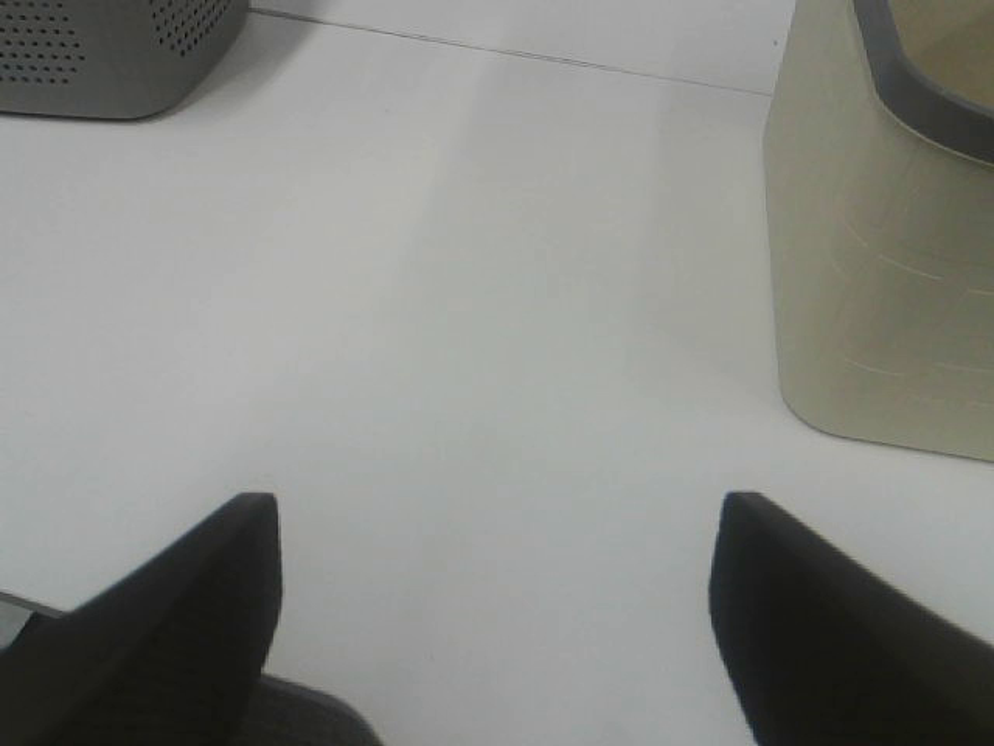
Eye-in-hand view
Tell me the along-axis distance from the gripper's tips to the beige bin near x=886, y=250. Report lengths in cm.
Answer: 15.7cm
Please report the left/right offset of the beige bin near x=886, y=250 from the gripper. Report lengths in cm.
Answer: 13.6cm to the right
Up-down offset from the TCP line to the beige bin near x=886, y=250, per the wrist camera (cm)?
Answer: 0.7cm up
